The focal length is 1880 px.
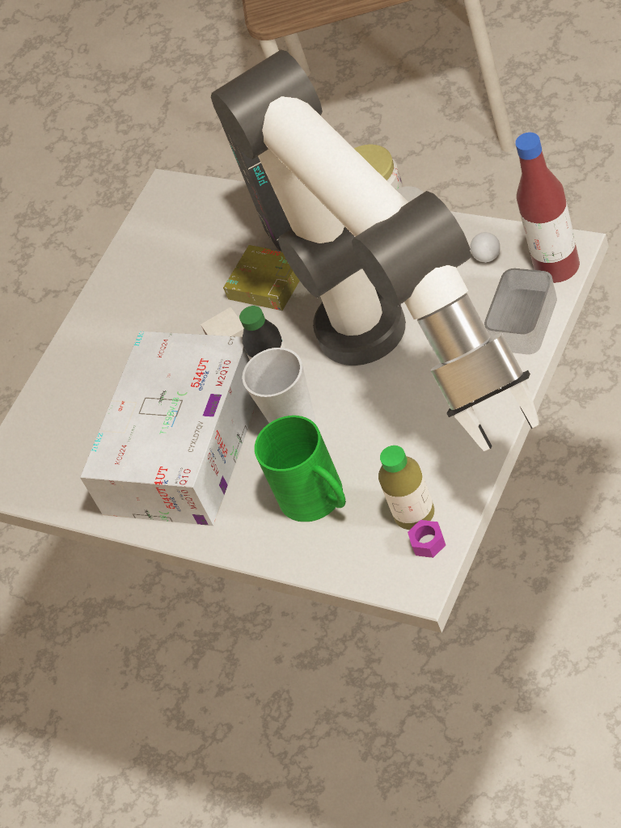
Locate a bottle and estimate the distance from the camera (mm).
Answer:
[545, 213], 2347 mm

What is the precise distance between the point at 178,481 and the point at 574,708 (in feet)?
3.116

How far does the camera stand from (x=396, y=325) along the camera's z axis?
2.434 metres

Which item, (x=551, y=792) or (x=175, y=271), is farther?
(x=551, y=792)

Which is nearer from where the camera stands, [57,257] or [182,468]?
[182,468]

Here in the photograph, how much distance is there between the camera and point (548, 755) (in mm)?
2914

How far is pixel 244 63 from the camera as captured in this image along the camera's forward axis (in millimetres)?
4097

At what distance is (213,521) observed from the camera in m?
2.353

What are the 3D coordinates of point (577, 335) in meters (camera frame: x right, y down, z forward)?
(0.483, -0.141, 3.400)

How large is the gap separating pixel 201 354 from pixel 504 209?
1361mm

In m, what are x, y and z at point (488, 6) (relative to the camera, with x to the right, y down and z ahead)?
(0.380, -0.869, 4.004)

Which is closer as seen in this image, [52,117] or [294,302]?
[294,302]

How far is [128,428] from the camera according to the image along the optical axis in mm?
2372

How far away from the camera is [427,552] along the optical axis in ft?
7.327

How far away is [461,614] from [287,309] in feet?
2.588

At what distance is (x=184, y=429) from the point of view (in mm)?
2346

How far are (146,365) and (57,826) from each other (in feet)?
3.255

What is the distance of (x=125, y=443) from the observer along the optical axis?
2.358 m
